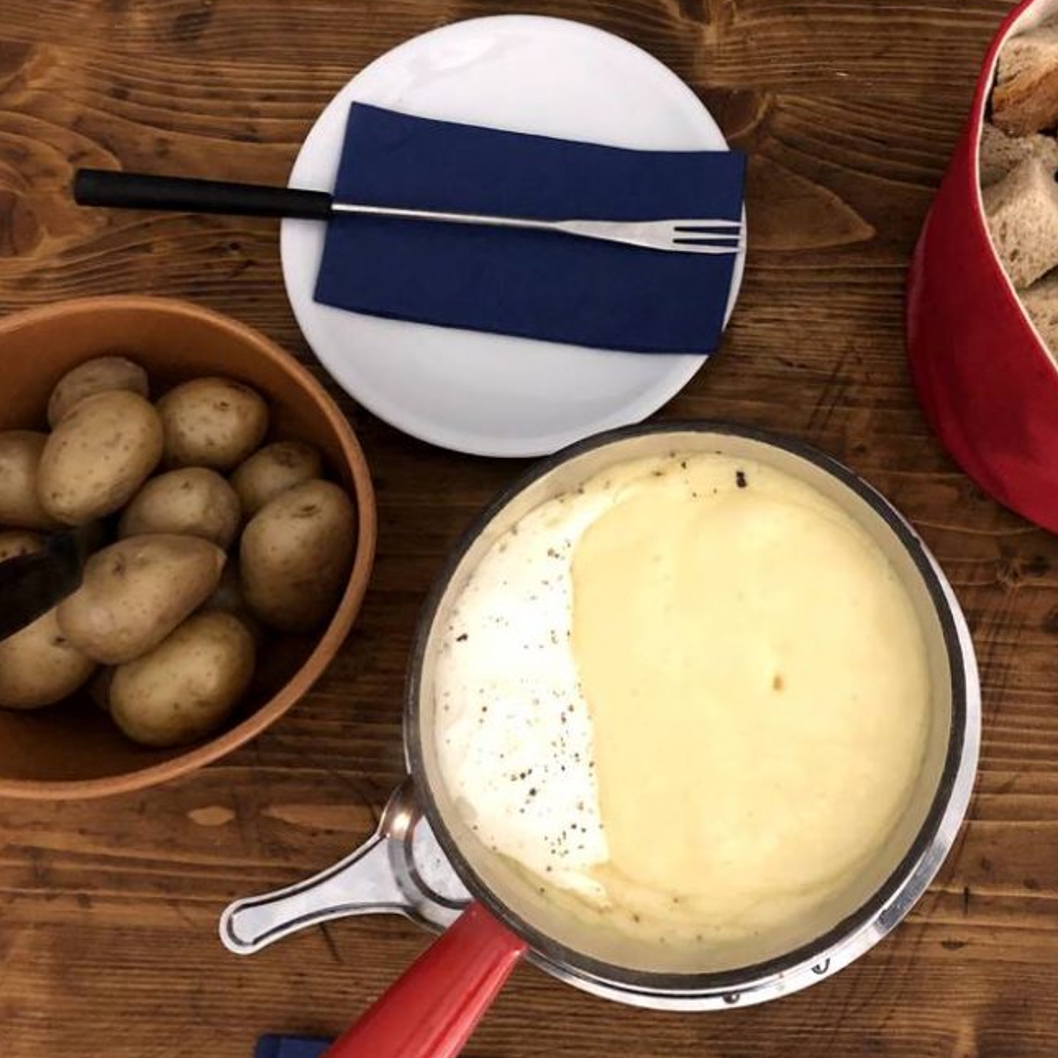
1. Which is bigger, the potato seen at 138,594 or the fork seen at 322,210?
The fork
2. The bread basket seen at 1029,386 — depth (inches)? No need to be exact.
24 inches
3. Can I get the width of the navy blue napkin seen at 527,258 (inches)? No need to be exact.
3 inches
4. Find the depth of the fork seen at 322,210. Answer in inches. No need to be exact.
28 inches
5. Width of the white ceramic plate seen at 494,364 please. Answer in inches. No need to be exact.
8 inches
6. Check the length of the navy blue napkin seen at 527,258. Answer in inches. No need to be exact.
7 inches
